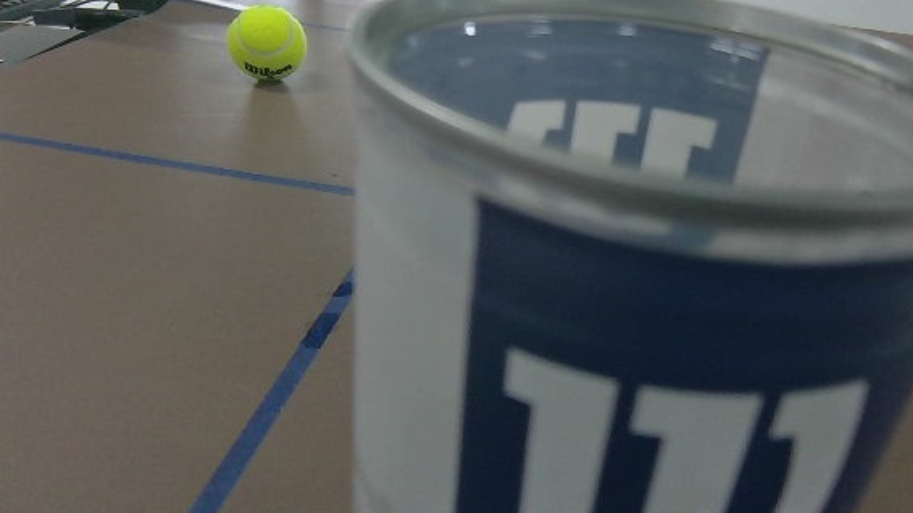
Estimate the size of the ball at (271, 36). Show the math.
True span ≈ 6.6 cm
Edges: (239, 68), (292, 16)
Apparent span = √((292 - 239)² + (68 - 16)²) = 74 px
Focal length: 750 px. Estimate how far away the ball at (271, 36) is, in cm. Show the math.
Depth = focal length · true span / apparent span = 750 · 6.6 / 74 = 66.9 cm
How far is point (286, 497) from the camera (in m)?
0.287
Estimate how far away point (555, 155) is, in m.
0.113
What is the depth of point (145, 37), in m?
0.768
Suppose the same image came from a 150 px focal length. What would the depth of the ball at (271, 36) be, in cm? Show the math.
Depth = focal length · true span / apparent span = 150 · 6.6 / 74 = 13.4 cm
